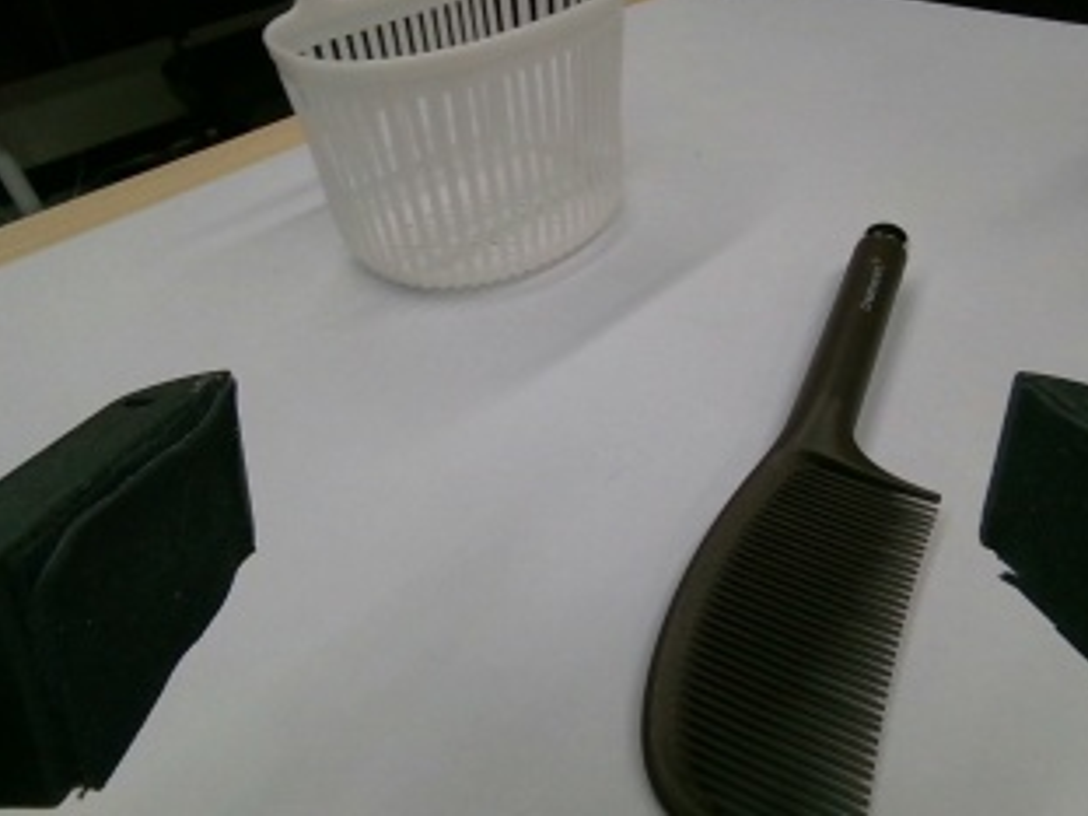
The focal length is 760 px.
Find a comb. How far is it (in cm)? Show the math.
Location: (785, 621)
Endpoints: (728, 507), (922, 552)
Size in the image = √((922 - 728)² + (552 - 507)²) = 199 px
Actual size ≈ 5.0 cm
Depth = focal length · actual size / size in the image = 760 · 5.0 / 199 = 19.1 cm
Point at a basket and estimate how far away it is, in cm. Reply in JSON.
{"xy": [449, 71], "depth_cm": 23.9}
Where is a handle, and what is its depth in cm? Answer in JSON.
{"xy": [827, 408], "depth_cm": 22.1}
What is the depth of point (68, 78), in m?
1.378
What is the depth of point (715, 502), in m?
0.216
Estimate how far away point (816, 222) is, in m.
0.326
